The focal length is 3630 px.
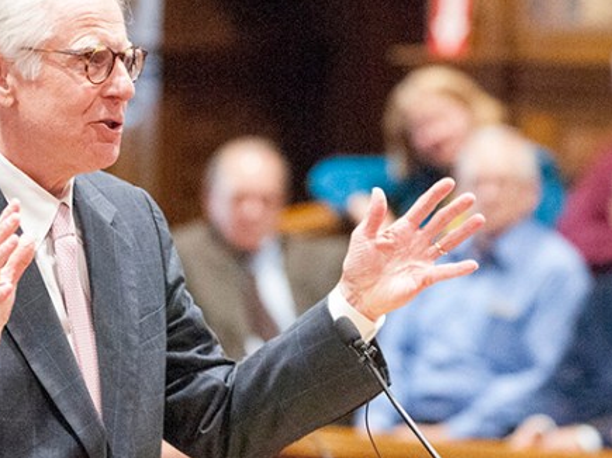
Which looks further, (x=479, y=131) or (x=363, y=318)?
(x=479, y=131)

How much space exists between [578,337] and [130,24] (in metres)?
5.86

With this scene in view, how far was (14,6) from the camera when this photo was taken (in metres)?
4.50

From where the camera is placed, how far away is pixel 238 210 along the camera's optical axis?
12.0 meters

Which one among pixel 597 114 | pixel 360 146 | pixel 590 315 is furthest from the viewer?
pixel 360 146

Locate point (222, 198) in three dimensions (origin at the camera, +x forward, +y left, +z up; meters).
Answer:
(12.10, 0.28, 0.10)

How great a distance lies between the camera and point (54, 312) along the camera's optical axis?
4460 millimetres

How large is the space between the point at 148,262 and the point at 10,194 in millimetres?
292

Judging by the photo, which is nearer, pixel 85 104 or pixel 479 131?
pixel 85 104

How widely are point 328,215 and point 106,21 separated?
9.45 metres

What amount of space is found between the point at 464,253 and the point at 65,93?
6701 mm

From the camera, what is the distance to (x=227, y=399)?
15.6ft

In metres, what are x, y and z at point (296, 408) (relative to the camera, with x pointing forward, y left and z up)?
(4.62, 0.01, -0.23)

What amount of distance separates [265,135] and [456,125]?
6.83m

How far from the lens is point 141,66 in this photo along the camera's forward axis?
15.3ft

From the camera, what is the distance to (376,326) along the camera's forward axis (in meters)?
4.56

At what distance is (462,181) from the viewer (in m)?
11.0

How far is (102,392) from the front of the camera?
177 inches

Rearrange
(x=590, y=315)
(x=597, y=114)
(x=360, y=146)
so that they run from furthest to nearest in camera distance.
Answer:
(x=360, y=146)
(x=597, y=114)
(x=590, y=315)

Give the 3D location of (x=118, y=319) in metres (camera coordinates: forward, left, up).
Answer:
(4.60, 0.24, -0.11)

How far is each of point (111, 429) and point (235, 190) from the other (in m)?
7.56

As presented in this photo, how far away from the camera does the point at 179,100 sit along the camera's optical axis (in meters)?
17.8
